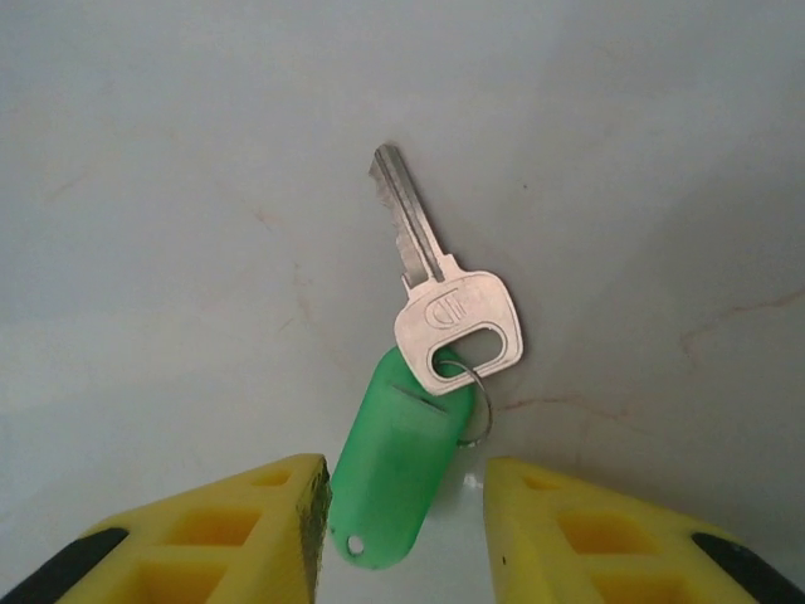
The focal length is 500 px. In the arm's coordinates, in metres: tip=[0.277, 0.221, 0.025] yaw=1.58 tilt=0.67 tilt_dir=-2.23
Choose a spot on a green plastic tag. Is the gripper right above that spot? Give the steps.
Green plastic tag: at (400, 459)
Where the gripper would land: (419, 469)
Offset right in the image ≈ -0.004 m
Offset up in the image ≈ 0.002 m
Image right, in the arm's axes = (cos(yaw), sin(yaw)) = (cos(1.58), sin(1.58)) = (-0.009, 1.000)
Image up, in the arm's axes = (-sin(yaw), cos(yaw)) = (-1.000, -0.009)
Move = offset right × image right + offset up × image up = -0.004 × (-0.009, 1.000) + 0.002 × (-1.000, -0.009) = (-0.002, -0.004) m
Target = tip + move = (0.277, 0.221) + (-0.002, -0.004) = (0.275, 0.217) m
Length of the move = √((-0.002)² + (-0.004)²) = 0.004 m
Lined up (within 0.02 m)? 0.004 < 0.02, so yes
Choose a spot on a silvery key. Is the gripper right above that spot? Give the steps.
Silvery key: at (428, 283)
Where the gripper would land: (419, 469)
Offset right in the image ≈ -0.001 m
Offset up in the image ≈ 0.037 m
Image right, in the arm's axes = (cos(yaw), sin(yaw)) = (cos(1.58), sin(1.58)) = (-0.009, 1.000)
Image up, in the arm's axes = (-sin(yaw), cos(yaw)) = (-1.000, -0.009)
Move = offset right × image right + offset up × image up = -0.001 × (-0.009, 1.000) + 0.037 × (-1.000, -0.009) = (-0.037, -0.001) m
Target = tip + move = (0.277, 0.221) + (-0.037, -0.001) = (0.240, 0.220) m
Length of the move = √((-0.037)² + (-0.001)²) = 0.037 m
Lined up (within 0.02 m)? 0.037 ≥ 0.02, so no
